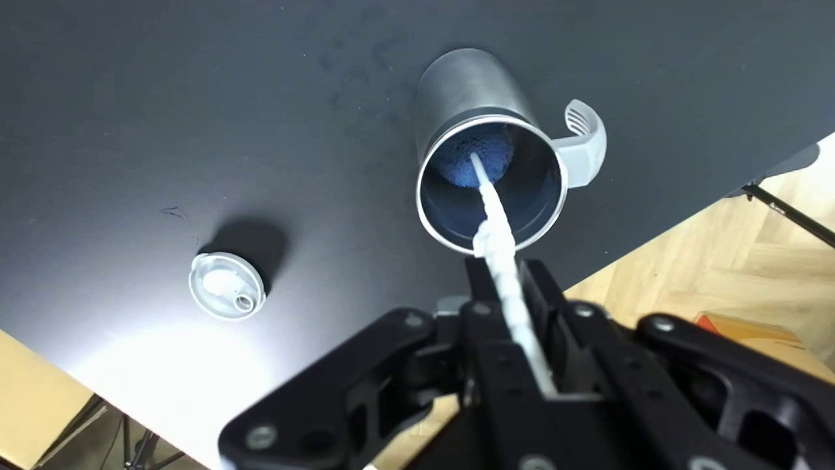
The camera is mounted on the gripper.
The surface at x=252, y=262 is 0.0 cm above the table.
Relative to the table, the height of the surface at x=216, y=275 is 1.6 cm.
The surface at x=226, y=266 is 1.5 cm above the table.
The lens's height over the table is 48.0 cm.
